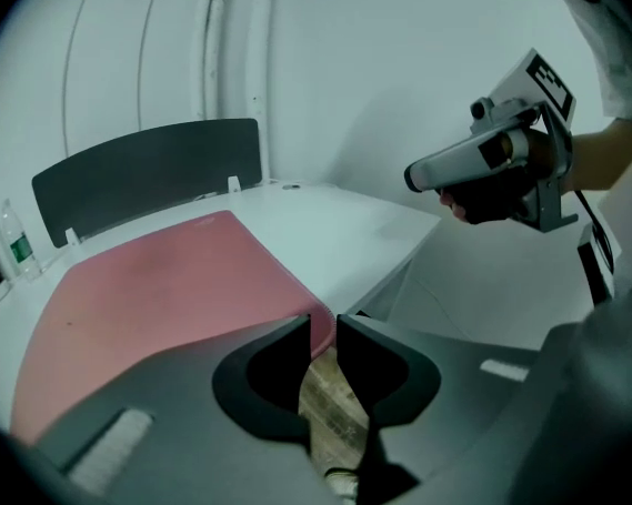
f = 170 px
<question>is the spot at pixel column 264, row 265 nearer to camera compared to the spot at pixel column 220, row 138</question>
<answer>Yes</answer>
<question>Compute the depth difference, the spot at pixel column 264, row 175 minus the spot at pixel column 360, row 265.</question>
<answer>39.4 centimetres</answer>
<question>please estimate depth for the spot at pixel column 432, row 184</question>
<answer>10.8 centimetres</answer>
